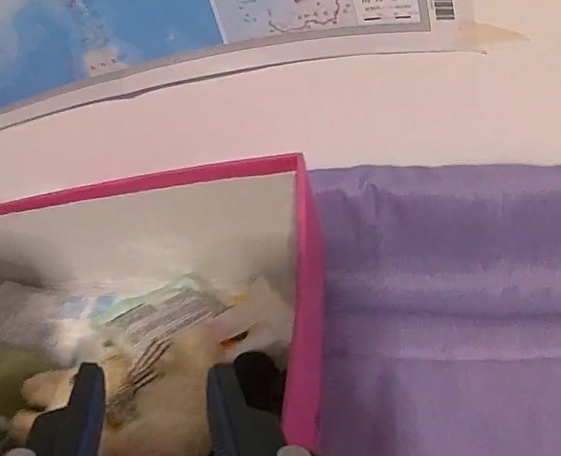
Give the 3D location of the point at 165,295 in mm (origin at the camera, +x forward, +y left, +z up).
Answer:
(267, 73, -43)

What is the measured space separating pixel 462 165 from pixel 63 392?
11.13 inches

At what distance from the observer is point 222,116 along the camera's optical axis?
0.977ft

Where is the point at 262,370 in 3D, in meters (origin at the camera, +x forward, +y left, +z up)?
(0.199, 0.007, -0.067)

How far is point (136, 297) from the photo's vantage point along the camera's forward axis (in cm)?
29.2

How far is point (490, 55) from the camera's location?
0.787 feet

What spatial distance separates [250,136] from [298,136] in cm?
3.4

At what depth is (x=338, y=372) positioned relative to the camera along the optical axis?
0.242 metres

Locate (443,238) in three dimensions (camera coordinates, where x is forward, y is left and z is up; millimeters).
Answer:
(287, -114, -5)

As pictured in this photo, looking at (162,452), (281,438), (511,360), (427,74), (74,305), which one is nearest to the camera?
(281,438)

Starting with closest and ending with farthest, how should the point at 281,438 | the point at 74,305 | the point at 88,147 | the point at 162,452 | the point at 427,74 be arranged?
1. the point at 281,438
2. the point at 162,452
3. the point at 427,74
4. the point at 74,305
5. the point at 88,147

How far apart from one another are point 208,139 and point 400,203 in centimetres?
14.3

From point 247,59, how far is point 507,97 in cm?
17.6

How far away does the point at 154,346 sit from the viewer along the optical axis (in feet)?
0.620

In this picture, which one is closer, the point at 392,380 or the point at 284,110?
the point at 392,380

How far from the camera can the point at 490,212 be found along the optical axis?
0.276m

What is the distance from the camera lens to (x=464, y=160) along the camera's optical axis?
288 mm

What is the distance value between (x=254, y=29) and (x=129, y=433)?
235 millimetres

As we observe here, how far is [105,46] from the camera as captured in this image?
269 mm

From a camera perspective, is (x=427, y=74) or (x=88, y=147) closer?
(x=427, y=74)

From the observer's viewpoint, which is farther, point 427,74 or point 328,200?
point 328,200

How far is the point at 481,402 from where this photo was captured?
21.1 cm

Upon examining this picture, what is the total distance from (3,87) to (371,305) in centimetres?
33.0
